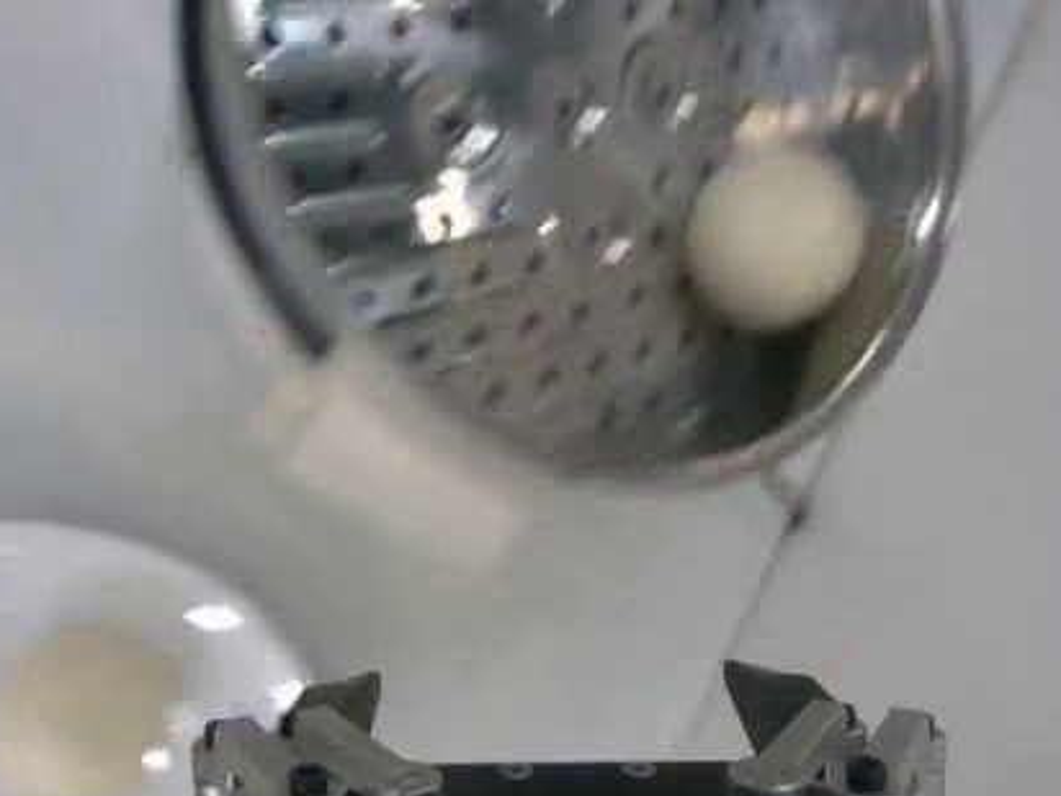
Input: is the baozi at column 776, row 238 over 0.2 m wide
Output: nope
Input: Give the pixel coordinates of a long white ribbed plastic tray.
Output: not in view
